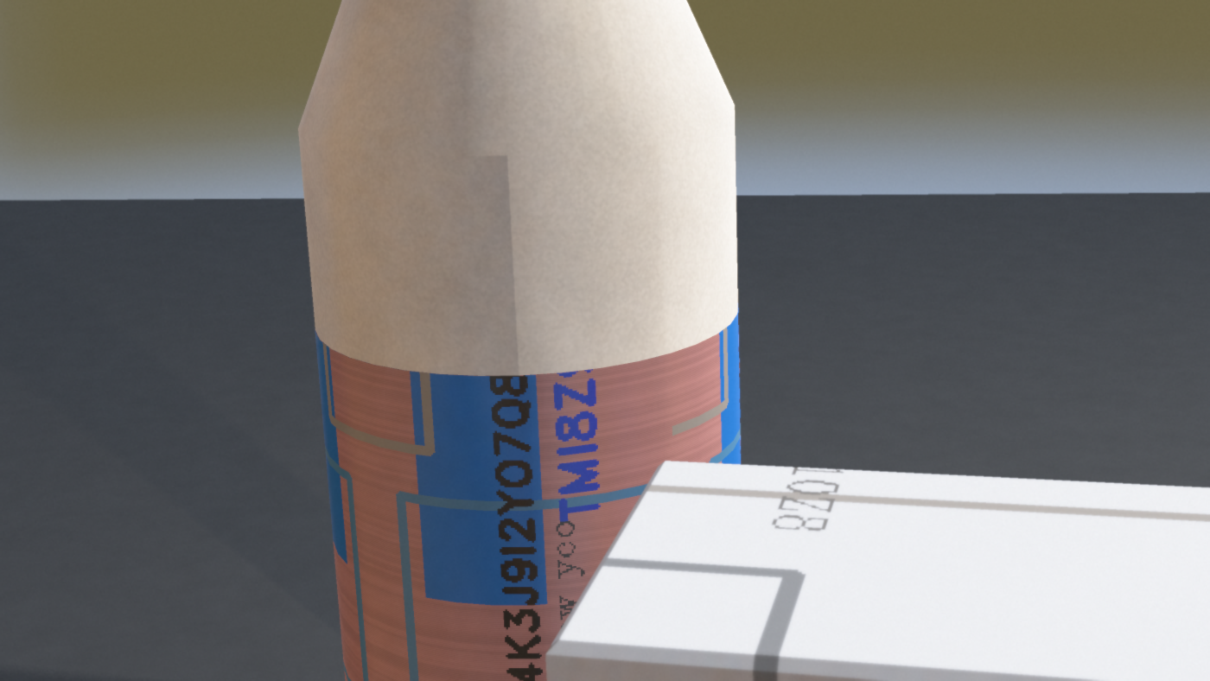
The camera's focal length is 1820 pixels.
**Please compute the straight-line distance between the surface at 292,607 and the surface at 578,503. Answer in a sentence.**
The distance is about 7.0 feet.

**Work out how far the surface at 912,300 is from the camera's viewpoint. Answer in a sentence.**
It's roughly 12.0 feet from the lens.

**How far away does the surface at 100,303 sit from the point where this was shot? Tell me briefly.**
Maybe 12.7 feet.

**How far is the surface at 578,503 from where the picture was taken? Tell me briefly.**
About 1.0 feet from the camera.

**Could you estimate how far the surface at 700,444 is from the camera? Tell me briefly.**
Somewhere near 1.0 feet.

**how far apart the surface at 700,444 and the surface at 299,211
Tell me briefly.**
Around 14.7 feet.

**Is it more than 3.1 feet from the camera to the surface at 292,607? True or false?**
True

